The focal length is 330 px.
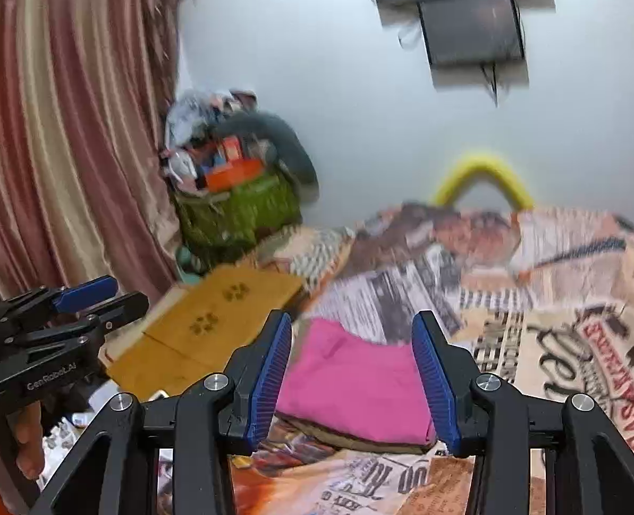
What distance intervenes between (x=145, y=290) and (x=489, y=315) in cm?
159.8

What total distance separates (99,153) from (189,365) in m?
1.36

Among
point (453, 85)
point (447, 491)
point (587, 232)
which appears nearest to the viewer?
point (447, 491)

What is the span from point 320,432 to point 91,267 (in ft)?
4.79

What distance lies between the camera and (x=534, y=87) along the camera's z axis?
0.98 metres

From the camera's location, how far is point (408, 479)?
12.07 inches

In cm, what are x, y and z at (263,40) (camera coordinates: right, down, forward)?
(-31.8, -115.6, 147.4)

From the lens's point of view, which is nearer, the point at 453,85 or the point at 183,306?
the point at 183,306

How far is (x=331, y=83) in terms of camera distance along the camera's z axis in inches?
56.30

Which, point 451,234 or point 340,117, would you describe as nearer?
point 451,234

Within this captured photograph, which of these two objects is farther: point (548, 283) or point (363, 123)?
point (363, 123)

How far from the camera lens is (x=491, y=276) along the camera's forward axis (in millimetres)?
586

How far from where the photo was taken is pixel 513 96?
104.4 cm

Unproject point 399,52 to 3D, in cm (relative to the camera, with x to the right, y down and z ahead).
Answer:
(34.2, -88.8, 119.1)

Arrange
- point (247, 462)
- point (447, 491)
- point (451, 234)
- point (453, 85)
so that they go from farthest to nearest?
1. point (453, 85)
2. point (451, 234)
3. point (247, 462)
4. point (447, 491)

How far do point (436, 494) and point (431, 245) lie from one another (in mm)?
516

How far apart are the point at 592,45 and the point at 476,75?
54.9 centimetres

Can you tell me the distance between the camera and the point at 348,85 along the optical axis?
1392 mm

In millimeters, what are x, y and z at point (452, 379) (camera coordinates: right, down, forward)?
(36, 34, 80)

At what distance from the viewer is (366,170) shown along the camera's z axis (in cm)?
157.8

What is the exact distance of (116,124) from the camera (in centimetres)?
146.2

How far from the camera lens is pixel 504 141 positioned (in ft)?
3.82

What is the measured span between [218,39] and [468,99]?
4.812ft
